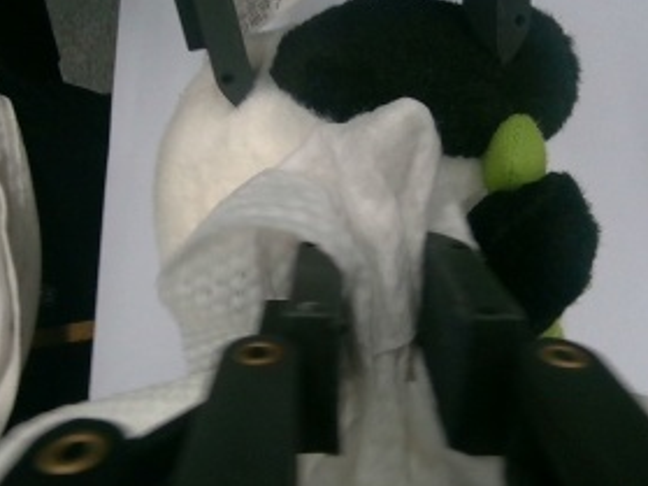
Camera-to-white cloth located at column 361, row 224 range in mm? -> 92 mm
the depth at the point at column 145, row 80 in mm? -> 282 mm
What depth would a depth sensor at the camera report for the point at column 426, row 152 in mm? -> 94 mm
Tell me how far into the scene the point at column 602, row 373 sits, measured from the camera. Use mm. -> 61 mm
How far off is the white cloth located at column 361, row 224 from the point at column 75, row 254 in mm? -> 299 mm
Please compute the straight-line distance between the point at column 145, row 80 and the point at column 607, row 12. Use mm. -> 292 mm
